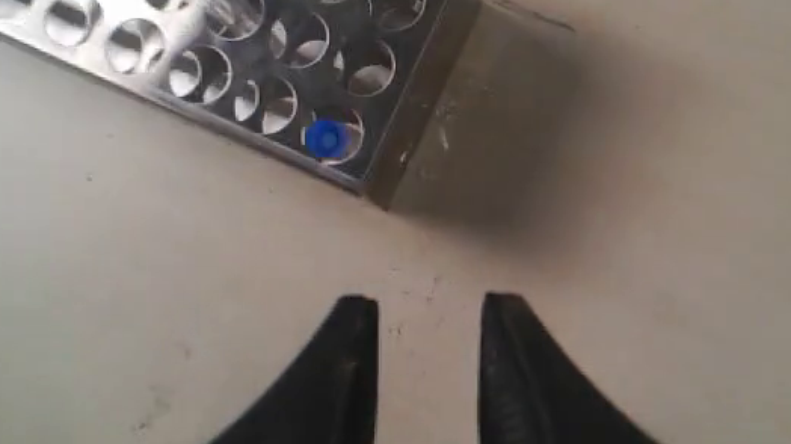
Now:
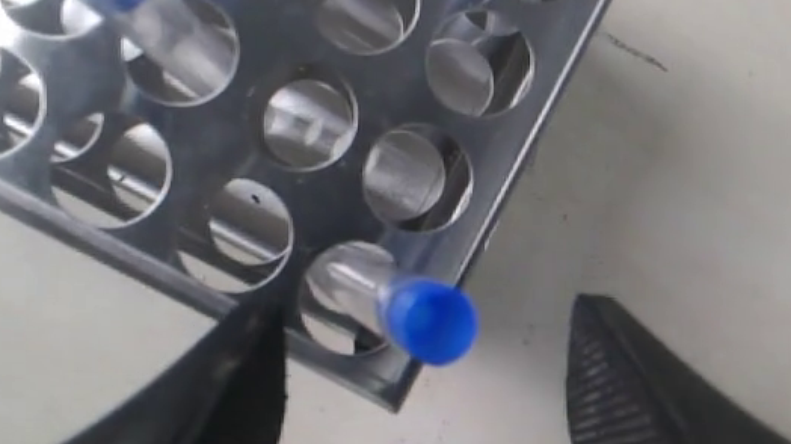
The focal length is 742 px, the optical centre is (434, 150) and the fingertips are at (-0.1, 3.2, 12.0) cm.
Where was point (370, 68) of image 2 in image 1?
[334, 11]
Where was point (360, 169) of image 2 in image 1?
[331, 63]
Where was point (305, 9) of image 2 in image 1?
out of view
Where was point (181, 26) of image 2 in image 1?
out of view
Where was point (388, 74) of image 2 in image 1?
[345, 13]
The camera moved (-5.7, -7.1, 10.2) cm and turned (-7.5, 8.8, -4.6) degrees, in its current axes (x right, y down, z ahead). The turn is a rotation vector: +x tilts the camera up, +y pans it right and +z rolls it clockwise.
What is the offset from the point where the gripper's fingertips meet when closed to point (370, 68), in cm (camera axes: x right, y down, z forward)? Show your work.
Match in image 1: (334, 11)
Lens distortion: small
Corrected for the turn = (334, 11) rotated by (7.5, -8.8, 4.6) degrees = (225, -112)
Parallax in y = -112 − 68 = -180 px
Pixels from centre = -112 − 150 = -262 px
Depth = (focal length × move down − pixels from centre × move ahead) / parallax = (742 × (-7.1) − (-262) × 10.2) / (-180) = (-5268.2 − (-2672.4)) / (-180) = -2595.8 / (-180) = 14.4 cm
Right of the camera = (x − centre x) × depth / focal length = (370 − 434) × 14.4 / 742 = -1.2 cm
Down from the camera = (y − centre y) × depth / focal length = (68 − 150) × 14.4 / 742 = -1.6 cm
Offset = (right, down, depth) − fingertips = (-1.2, -1.6, 14.4) − (-0.1, 3.2, 12.0) = (-1.1, -4.8, 2.4) cm
Would closing now pinch that exact spot? no
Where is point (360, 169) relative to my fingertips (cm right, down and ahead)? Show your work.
Match in image 1: (331, 63)
Lens distortion: small
Corrected for the turn = (331, 63) rotated by (7.5, -8.8, 4.6) degrees = (219, -56)
Parallax in y = -56 − 169 = -225 px
Pixels from centre = -56 − 150 = -206 px
Depth = (focal length × move down − pixels from centre × move ahead) / parallax = (742 × (-7.1) − (-206) × 10.2) / (-225) = (-5268.2 − (-2101.2)) / (-225) = -3167 / (-225) = 14.1 cm
Right of the camera = (x − centre x) × depth / focal length = (360 − 434) × 14.1 / 742 = -1.4 cm
Down from the camera = (y − centre y) × depth / focal length = (169 − 150) × 14.1 / 742 = 0.4 cm
Offset = (right, down, depth) − fingertips = (-1.4, 0.4, 14.1) − (-0.1, 3.2, 12.0) = (-1.3, -2.8, 2.1) cm
Would closing now pinch that exact spot? no
